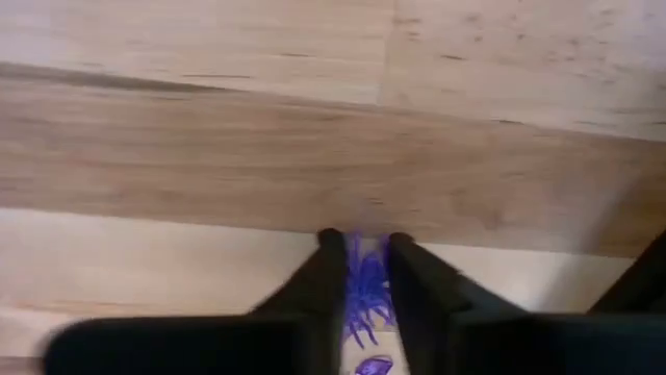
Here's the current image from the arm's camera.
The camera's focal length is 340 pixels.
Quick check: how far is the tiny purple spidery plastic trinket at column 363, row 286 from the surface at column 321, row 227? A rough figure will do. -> 1 in.
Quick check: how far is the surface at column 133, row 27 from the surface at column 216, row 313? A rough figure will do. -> 4 in.
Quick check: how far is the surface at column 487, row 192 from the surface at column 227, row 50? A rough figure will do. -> 3 in.
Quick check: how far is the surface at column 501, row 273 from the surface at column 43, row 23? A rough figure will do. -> 5 in.
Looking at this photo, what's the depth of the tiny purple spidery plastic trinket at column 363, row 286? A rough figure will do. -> 4 in.
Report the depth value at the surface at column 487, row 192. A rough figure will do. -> 4 in.
